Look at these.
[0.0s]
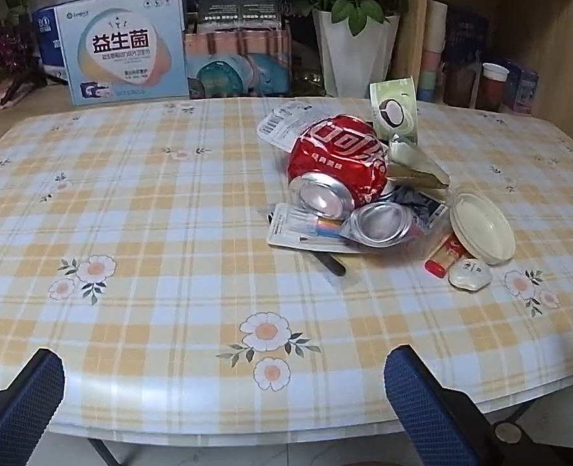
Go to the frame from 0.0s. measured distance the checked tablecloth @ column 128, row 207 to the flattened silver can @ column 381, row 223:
27 cm.
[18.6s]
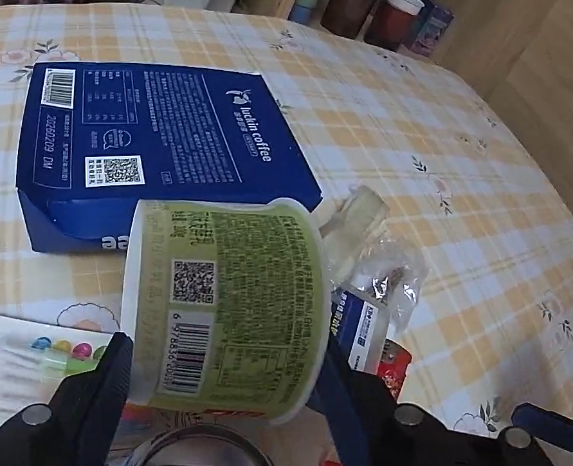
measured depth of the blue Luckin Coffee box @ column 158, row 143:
19 cm.
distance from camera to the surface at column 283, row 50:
41 cm.
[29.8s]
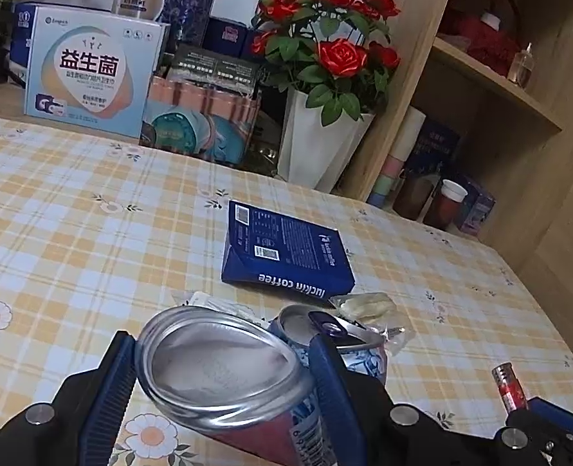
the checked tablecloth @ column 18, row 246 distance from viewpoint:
34 cm.
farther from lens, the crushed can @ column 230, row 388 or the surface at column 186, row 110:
The surface at column 186, row 110.
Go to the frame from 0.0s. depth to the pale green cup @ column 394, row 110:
43 cm.
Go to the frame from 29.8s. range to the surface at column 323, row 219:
65 cm.
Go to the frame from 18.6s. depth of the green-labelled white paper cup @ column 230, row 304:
11 cm.
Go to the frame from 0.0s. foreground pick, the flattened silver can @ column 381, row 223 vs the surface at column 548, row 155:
The flattened silver can @ column 381, row 223.
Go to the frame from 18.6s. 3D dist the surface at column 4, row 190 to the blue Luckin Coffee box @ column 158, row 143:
9 cm.
